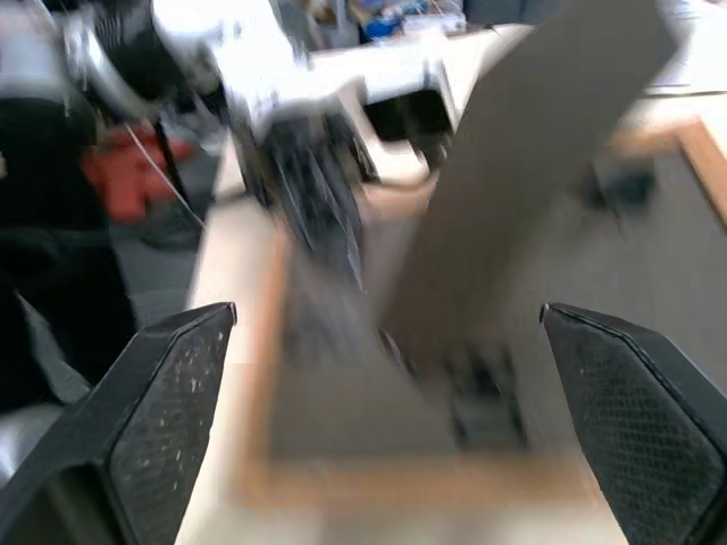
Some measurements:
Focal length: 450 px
In this image, the depth of the spot at (180, 78) is roughly 27.0cm.
The spot at (280, 99) is at a depth of 20.1cm.
The distance between the camera and the spot at (308, 125) comes out to 20.1cm.
The spot at (280, 99) lies at a distance from the spot at (274, 48) of about 4.9cm.
The spot at (53, 101) has a depth from the camera of 26.4cm.
